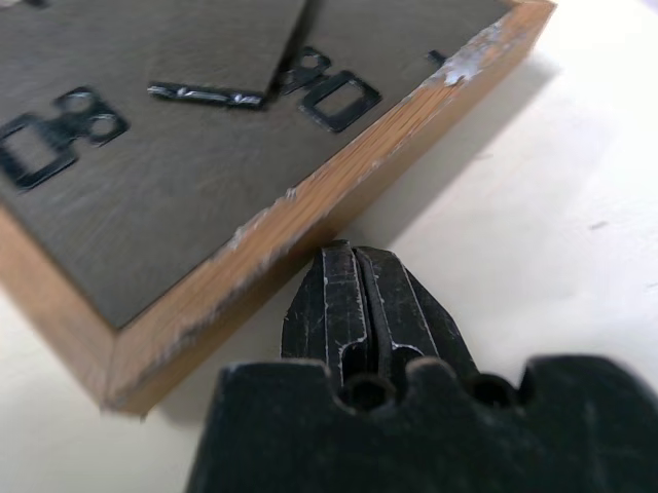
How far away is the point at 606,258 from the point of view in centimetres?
11.6

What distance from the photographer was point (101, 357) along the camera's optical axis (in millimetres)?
76

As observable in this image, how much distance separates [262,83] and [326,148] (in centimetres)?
2.6

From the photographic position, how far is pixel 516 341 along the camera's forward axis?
4.06 inches

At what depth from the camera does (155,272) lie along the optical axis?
8.2 centimetres

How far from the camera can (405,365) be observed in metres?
0.064

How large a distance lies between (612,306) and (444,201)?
5.3 centimetres

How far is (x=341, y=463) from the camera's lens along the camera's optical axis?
0.156 ft

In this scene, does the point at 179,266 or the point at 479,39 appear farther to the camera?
the point at 479,39

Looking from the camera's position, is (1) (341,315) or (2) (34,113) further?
(2) (34,113)

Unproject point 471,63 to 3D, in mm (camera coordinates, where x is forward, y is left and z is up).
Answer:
(123, -45, 56)

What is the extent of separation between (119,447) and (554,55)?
181 mm

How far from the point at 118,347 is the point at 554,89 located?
0.156 m

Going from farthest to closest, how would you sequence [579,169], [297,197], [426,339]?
1. [579,169]
2. [297,197]
3. [426,339]

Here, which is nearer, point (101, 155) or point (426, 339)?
point (426, 339)

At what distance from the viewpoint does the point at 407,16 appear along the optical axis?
0.121 metres

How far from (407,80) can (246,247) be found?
69mm

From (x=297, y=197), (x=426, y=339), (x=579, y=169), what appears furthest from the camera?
(x=579, y=169)

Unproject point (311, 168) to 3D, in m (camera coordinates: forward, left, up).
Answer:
(0.098, 0.003, 0.019)

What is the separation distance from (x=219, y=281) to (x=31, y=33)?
9.2 cm

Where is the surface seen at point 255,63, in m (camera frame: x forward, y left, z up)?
(0.109, 0.018, 0.050)

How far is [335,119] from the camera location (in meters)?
0.105

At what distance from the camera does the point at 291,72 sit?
0.112m
